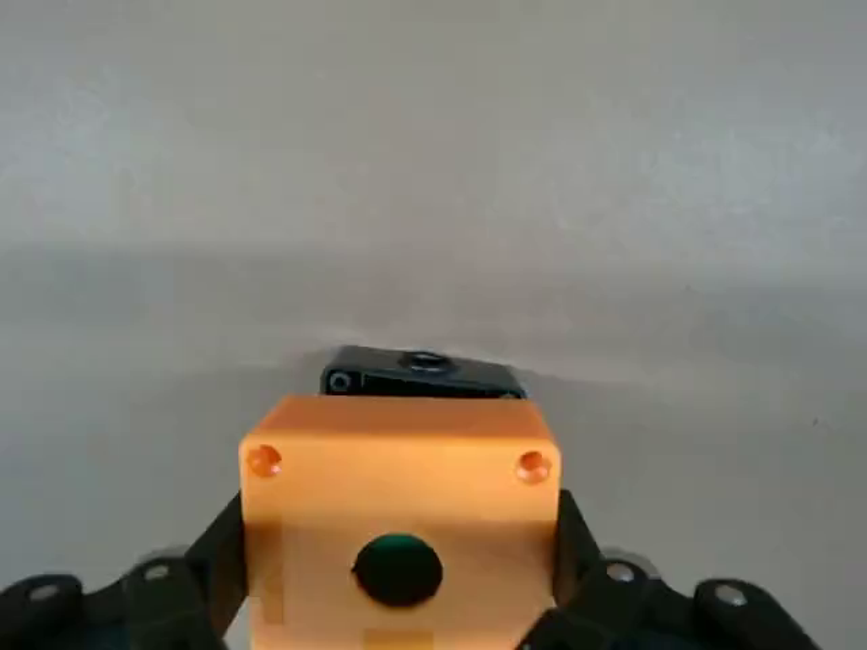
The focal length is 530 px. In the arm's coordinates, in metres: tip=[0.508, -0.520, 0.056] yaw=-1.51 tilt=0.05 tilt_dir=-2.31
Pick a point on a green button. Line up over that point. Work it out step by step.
Green button: at (396, 570)
Going straight down, the gripper lands at: (408, 502)
Gap right in the image ≈ -0.002 m
Gap up in the image ≈ -0.005 m
Image right, in the arm's axes = (cos(yaw), sin(yaw)) = (cos(-1.51), sin(-1.51)) = (0.061, -0.998)
Image up, in the arm's axes = (-sin(yaw), cos(yaw)) = (0.998, 0.061)
Move = gap right * image right + gap up * image up = -0.002 * (0.061, -0.998) + (-0.005) * (0.998, 0.061) = (-0.005, 0.002) m
New position = tip + move = (0.508, -0.520) + (-0.005, 0.002) = (0.503, -0.518) m
Length of the move = sqrt((-0.005)^2 + 0.002^2) = 0.005 m
Lined up before moving (within 0.02 m)? 0.005 < 0.02, so yes
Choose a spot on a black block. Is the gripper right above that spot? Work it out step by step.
Black block: at (421, 373)
Going straight down, the gripper lands at: (408, 502)
Gap right in the image ≈ 0.004 m
Gap up in the image ≈ 0.032 m
Image right, in the arm's axes = (cos(yaw), sin(yaw)) = (cos(-1.51), sin(-1.51)) = (0.061, -0.998)
Image up, in the arm's axes = (-sin(yaw), cos(yaw)) = (0.998, 0.061)
Move = gap right * image right + gap up * image up = 0.004 * (0.061, -0.998) + 0.032 * (0.998, 0.061) = (0.032, -0.002) m
New position = tip + move = (0.508, -0.520) + (0.032, -0.002) = (0.540, -0.522) m
Length of the move = sqrt(0.032^2 + (-0.002)^2) = 0.032 m
Lined up (within 0.02 m)? 0.032 >= 0.02, so no
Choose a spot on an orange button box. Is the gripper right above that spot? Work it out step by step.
Orange button box: at (400, 494)
Going straight down, the gripper lands at: (408, 502)
Gap right in the image ≈ -0.001 m
Gap up in the image ≈ 0.016 m
Image right, in the arm's axes = (cos(yaw), sin(yaw)) = (cos(-1.51), sin(-1.51)) = (0.061, -0.998)
Image up, in the arm's axes = (-sin(yaw), cos(yaw)) = (0.998, 0.061)
Move = gap right * image right + gap up * image up = -0.001 * (0.061, -0.998) + 0.016 * (0.998, 0.061) = (0.016, 0.002) m
New position = tip + move = (0.508, -0.520) + (0.016, 0.002) = (0.524, -0.518) m
Length of the move = sqrt(0.016^2 + 0.002^2) = 0.016 m
Lined up (within 0.02 m)? 0.016 < 0.02, so yes
